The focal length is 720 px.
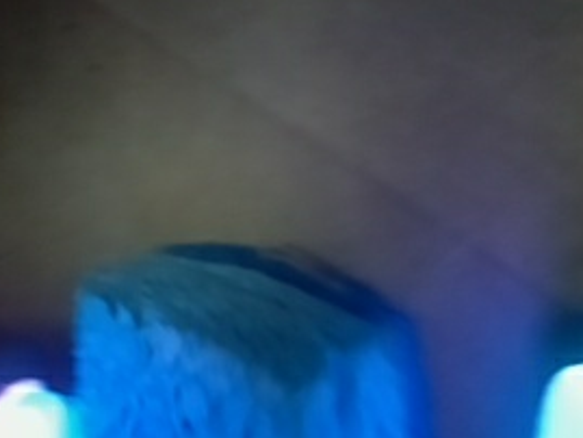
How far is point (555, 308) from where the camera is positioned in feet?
0.233

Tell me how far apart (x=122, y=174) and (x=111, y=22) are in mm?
17

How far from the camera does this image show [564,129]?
68 millimetres

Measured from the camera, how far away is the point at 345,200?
0.074m

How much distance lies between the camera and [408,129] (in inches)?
2.80

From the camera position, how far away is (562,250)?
0.229 feet

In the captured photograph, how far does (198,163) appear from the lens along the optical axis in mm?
76

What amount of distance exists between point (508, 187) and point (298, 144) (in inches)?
0.84

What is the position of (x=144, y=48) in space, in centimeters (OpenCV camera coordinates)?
(-1.6, -1.8, 7.6)

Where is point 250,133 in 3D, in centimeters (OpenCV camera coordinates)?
(-0.4, -0.9, 7.5)

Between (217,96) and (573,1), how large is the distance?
0.120 ft

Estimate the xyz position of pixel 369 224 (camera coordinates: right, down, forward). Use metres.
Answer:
(0.008, 0.001, 0.074)

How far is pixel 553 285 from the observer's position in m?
0.071

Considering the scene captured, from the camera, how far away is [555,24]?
0.066 meters

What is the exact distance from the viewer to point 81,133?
7.9 centimetres
